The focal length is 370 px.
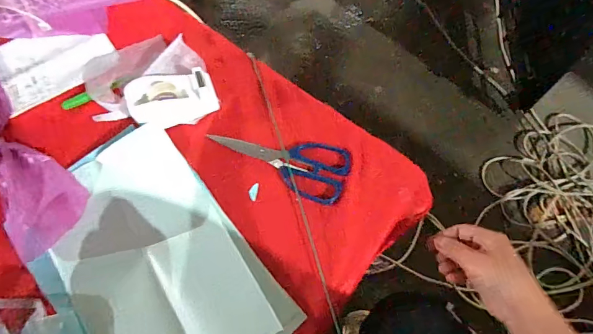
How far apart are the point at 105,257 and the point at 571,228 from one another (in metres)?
1.034

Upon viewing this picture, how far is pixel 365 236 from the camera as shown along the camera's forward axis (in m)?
0.426

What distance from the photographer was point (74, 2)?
495mm

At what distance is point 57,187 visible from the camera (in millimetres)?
415

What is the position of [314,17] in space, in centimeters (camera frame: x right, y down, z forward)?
(6.1, -49.7, 123.6)

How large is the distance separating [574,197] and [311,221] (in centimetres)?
86.7

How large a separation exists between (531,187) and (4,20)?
3.683ft

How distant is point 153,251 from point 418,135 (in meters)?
0.903

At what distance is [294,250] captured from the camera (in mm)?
420

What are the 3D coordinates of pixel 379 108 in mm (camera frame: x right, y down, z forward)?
(269, -187, 1204)

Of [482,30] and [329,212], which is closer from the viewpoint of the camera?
[329,212]

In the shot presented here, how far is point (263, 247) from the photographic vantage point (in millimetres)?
423

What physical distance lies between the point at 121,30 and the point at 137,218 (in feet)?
0.915

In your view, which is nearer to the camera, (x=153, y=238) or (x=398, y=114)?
(x=153, y=238)

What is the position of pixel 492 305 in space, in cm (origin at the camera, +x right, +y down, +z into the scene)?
(20.8, 14.7, 39.6)

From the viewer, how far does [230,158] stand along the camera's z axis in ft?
1.537

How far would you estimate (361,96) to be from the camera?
48.94 inches

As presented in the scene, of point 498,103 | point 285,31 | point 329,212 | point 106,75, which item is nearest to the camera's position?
point 329,212

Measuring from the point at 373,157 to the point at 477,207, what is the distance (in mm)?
690

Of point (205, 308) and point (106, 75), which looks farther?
point (106, 75)

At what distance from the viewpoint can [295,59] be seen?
1.304m

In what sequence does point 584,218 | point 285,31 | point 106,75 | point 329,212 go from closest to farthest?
point 329,212 → point 106,75 → point 584,218 → point 285,31

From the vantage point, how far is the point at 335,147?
0.465 metres
